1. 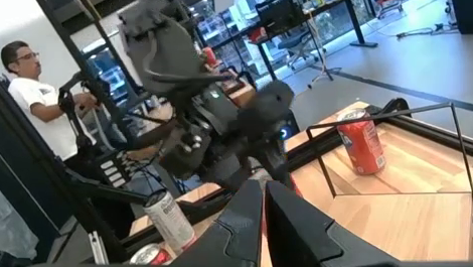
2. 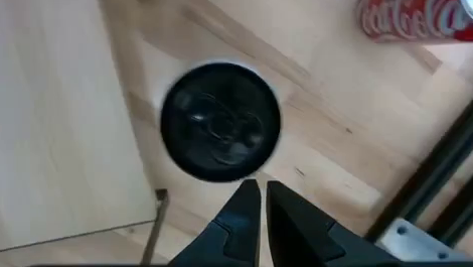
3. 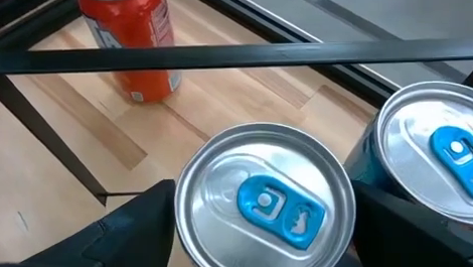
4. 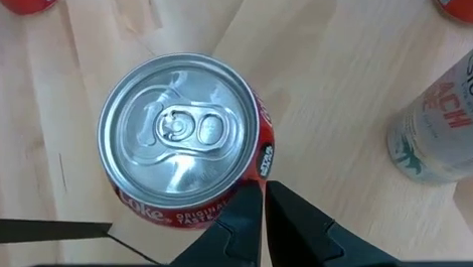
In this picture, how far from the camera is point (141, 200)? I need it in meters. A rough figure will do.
0.1 metres
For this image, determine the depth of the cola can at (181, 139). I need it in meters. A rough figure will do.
0.1 metres
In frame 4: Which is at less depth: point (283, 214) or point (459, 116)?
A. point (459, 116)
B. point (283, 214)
B
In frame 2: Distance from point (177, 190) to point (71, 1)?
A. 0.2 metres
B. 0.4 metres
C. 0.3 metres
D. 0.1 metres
A
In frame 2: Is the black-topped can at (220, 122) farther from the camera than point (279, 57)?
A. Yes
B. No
B
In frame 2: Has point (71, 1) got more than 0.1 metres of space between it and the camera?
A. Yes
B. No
A
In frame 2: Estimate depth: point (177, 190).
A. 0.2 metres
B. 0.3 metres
B
